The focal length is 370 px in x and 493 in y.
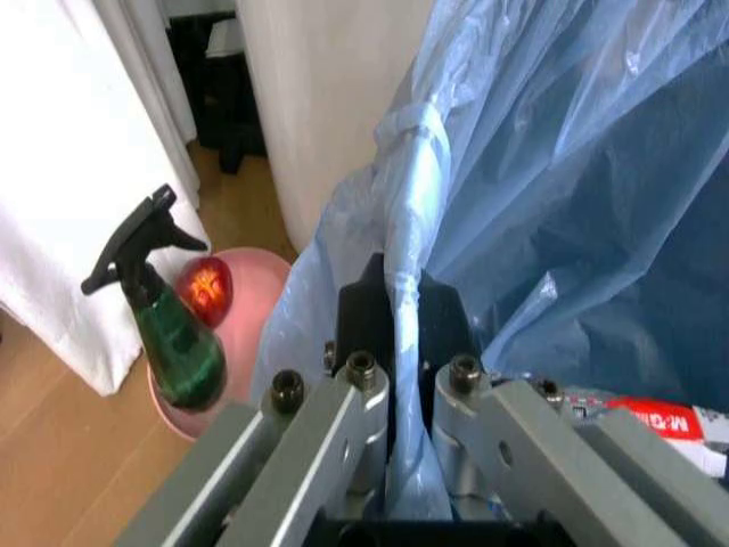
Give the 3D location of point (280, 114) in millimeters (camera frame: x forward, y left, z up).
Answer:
(377, 84, 123)

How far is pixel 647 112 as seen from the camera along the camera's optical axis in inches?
7.22

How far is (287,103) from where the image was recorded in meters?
0.36

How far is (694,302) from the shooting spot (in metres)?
0.21

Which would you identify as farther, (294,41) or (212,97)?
(212,97)

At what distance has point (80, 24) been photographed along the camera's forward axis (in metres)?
0.29

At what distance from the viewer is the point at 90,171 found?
1.136ft

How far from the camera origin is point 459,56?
124 mm

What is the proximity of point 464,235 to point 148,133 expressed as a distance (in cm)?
33.8

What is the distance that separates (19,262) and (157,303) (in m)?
0.12

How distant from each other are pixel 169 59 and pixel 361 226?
0.52 m

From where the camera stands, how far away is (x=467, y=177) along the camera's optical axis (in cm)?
19.8

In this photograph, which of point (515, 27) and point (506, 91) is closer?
point (515, 27)

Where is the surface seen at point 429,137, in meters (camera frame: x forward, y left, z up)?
(0.103, -0.019, 0.029)

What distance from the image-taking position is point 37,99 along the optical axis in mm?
296

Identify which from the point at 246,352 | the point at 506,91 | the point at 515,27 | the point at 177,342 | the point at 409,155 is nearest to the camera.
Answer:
the point at 409,155

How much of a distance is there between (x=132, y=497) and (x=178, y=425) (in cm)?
7.4

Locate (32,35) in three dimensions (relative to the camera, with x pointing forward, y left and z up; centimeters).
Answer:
(27.7, 25.1, 13.6)

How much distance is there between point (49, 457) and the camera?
43.0 centimetres

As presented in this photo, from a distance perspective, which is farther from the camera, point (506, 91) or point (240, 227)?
point (240, 227)

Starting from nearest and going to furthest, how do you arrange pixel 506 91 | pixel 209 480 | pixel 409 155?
1. pixel 209 480
2. pixel 409 155
3. pixel 506 91

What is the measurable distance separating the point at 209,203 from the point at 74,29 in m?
0.30

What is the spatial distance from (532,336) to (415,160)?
202 millimetres
